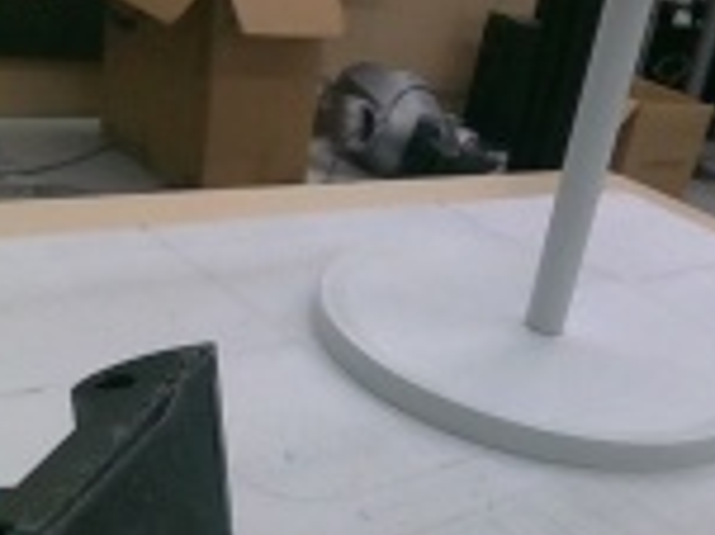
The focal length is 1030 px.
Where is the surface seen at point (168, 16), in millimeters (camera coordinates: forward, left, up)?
(2272, 383, 518)

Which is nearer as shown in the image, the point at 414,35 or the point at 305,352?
the point at 305,352

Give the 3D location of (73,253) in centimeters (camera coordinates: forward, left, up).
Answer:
(48.6, 12.5, 0.5)

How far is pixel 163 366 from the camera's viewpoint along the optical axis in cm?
9.5

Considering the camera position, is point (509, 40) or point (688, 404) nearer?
point (688, 404)

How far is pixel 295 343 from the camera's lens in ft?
1.440

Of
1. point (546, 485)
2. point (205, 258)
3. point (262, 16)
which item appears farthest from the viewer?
point (262, 16)

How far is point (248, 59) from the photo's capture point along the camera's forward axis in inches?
90.50

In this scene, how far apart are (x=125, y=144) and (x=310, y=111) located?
19.25 inches

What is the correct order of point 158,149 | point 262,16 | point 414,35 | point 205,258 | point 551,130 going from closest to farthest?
point 205,258 < point 551,130 < point 262,16 < point 158,149 < point 414,35

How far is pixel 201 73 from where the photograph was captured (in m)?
2.306

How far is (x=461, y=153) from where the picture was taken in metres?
2.607

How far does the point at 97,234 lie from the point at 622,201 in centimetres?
39.2

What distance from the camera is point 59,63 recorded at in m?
2.679

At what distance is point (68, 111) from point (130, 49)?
0.298m

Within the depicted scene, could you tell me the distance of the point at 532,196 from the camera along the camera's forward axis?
718 millimetres

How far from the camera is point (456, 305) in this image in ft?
1.572

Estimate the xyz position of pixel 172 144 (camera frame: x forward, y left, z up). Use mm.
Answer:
(2451, 408, 274)

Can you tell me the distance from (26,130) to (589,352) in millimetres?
2421

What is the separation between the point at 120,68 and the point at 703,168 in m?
2.023

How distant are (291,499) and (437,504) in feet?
0.162

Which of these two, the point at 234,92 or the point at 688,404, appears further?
the point at 234,92

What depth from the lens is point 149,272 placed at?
1.582 ft
